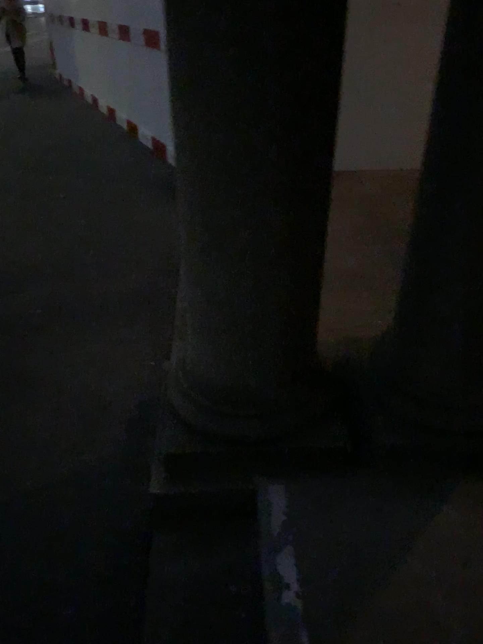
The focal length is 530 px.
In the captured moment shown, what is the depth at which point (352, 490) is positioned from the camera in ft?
5.25

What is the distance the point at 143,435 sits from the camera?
2037 mm

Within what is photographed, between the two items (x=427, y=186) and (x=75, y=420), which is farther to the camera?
(x=75, y=420)

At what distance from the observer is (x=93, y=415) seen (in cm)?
215

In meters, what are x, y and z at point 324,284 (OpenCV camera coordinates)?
(0.42, -0.15, 2.63)

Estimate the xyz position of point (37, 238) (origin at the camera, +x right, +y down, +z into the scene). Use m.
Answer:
(-1.41, -0.53, 3.71)

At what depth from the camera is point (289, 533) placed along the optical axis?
1479 millimetres

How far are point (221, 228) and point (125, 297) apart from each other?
5.77 feet

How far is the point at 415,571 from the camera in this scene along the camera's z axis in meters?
1.38

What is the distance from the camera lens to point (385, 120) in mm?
3895

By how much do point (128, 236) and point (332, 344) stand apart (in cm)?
209

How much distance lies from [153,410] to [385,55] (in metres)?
2.96

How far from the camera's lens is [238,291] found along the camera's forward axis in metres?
1.41

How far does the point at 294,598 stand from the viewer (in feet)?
4.34

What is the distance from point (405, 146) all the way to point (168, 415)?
10.3ft

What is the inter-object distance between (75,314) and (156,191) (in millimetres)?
2041

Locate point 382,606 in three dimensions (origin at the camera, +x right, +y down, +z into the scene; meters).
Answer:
(0.35, 0.71, 1.30)

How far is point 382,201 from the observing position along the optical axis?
139 inches

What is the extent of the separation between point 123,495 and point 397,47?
3.40 meters
